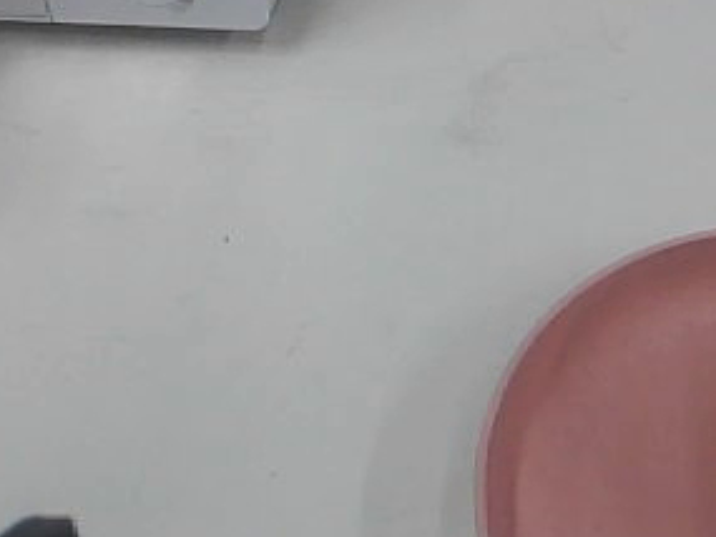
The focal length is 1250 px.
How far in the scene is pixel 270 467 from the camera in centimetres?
40.7

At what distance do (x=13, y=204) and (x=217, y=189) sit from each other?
0.078m

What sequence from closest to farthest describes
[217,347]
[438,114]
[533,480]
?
[533,480], [217,347], [438,114]

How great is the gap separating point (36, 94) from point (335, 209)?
14.6cm

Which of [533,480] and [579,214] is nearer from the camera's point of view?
[533,480]

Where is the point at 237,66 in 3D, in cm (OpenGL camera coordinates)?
(-5.1, 8.6, -53.9)

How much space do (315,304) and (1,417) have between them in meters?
0.112

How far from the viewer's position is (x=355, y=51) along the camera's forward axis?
53.9 centimetres

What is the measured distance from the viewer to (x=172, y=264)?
1.536 ft

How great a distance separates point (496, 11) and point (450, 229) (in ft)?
0.432

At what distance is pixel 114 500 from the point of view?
1.329 ft

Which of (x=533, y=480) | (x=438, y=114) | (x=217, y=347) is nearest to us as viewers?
(x=533, y=480)

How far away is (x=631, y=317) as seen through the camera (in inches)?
16.33

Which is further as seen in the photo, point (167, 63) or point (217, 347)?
point (167, 63)

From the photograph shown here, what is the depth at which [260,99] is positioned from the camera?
52.5 cm

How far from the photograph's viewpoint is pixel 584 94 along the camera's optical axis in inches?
20.09

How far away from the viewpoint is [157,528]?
39.7 cm

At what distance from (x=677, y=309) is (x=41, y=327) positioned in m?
0.223

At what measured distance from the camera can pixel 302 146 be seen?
0.504m

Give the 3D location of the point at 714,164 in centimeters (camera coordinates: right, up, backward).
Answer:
(13.8, 4.1, -47.8)

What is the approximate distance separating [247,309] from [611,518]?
151 mm

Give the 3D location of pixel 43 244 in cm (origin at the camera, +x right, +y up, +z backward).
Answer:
(-11.7, 0.9, -48.0)

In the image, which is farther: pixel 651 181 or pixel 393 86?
pixel 393 86
